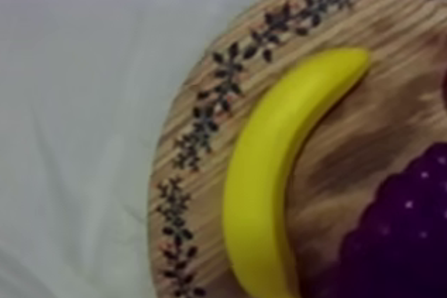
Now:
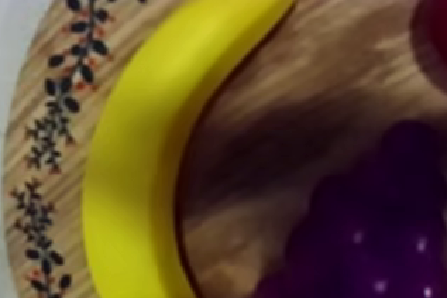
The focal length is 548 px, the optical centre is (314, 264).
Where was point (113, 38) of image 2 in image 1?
[246, 83]
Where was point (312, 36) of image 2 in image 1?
[379, 90]
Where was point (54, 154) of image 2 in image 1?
[195, 159]
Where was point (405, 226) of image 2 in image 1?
[438, 201]
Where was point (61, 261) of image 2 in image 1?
[190, 237]
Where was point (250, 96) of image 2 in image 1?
[338, 128]
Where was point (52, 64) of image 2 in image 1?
[200, 97]
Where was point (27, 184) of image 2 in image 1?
[171, 179]
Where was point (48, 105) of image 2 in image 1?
[194, 125]
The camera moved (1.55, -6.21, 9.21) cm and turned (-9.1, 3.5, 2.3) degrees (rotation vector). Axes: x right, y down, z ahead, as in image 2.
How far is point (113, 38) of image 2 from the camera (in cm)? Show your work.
Match in image 1: (246, 83)
Lens distortion: too large to triangulate
Depth ≈ 18.7 cm
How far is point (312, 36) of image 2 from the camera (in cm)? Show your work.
Match in image 1: (379, 90)
Lens distortion: too large to triangulate
Depth ≈ 18.4 cm
